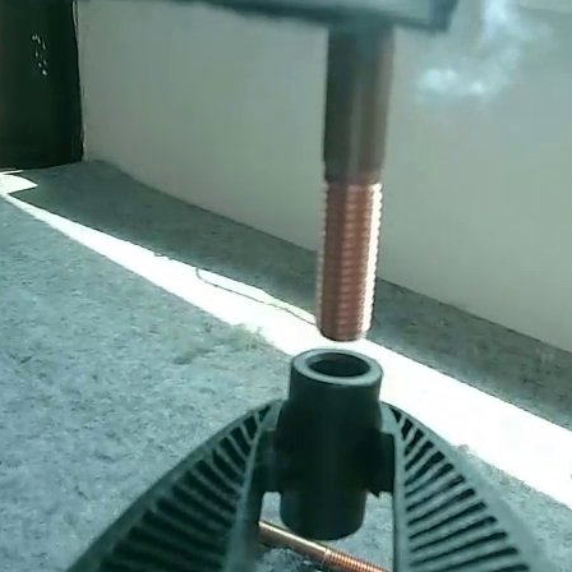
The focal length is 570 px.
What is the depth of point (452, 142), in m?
0.487
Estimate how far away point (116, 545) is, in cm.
8.2
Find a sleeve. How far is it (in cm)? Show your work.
Pixel: (332, 447)
Opposite edges: (330, 349), (330, 539)
Apparent size = 539 - 349 = 190 px
Actual size ≈ 4.0 cm
Depth = focal length * actual size / apparent size = 570 * 4.0 / 190 = 12.0 cm
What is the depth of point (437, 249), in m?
0.523
